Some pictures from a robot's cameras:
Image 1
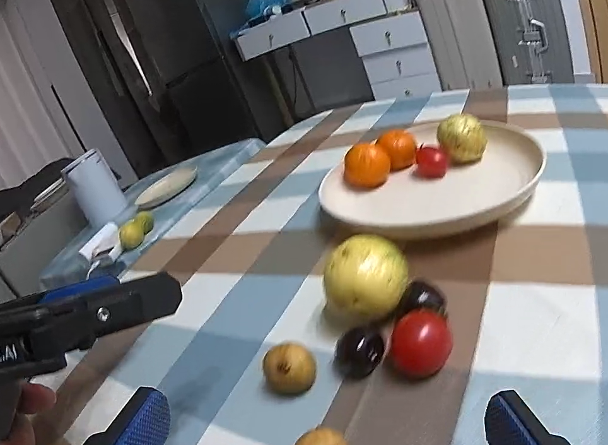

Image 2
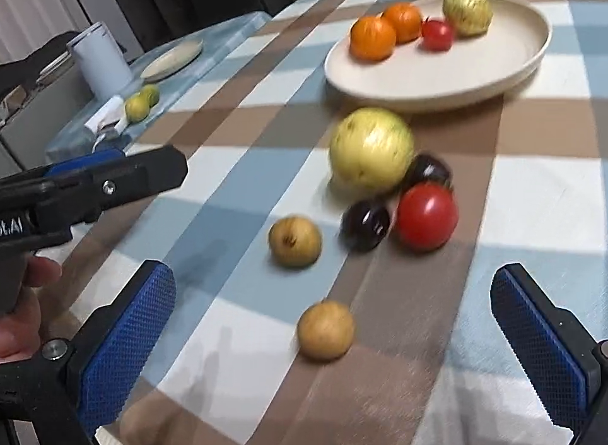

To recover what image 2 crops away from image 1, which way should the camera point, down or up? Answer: up
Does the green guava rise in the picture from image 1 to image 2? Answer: yes
